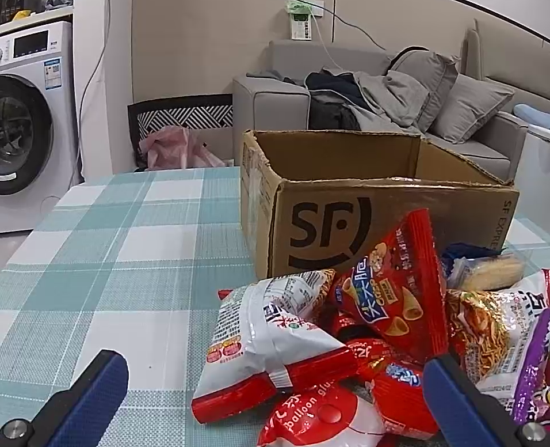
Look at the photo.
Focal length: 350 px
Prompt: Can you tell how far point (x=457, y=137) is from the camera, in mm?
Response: I'd say 1904 mm.

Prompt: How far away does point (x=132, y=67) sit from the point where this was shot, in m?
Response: Somewhere near 2.095 m.

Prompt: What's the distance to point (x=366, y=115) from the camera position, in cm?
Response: I'd say 155.7 cm.

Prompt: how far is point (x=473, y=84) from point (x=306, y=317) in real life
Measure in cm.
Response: About 225.1 cm apart.

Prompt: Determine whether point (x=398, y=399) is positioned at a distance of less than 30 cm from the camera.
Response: Yes

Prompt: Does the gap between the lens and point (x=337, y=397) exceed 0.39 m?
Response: No

